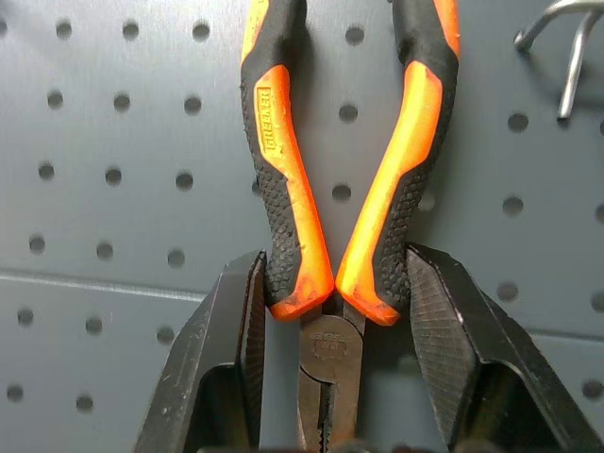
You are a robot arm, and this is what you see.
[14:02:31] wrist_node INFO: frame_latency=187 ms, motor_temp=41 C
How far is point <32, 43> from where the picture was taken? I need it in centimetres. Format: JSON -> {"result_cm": 12.2}
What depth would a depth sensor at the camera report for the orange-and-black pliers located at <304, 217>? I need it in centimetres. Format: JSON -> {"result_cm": 9.1}
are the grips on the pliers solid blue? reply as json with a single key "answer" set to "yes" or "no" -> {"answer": "no"}
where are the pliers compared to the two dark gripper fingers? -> between the two fingers
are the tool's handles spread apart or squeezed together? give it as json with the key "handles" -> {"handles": "spread apart"}
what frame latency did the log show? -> 187 ms
